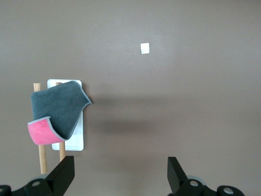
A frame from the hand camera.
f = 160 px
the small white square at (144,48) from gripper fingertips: 39 centimeters
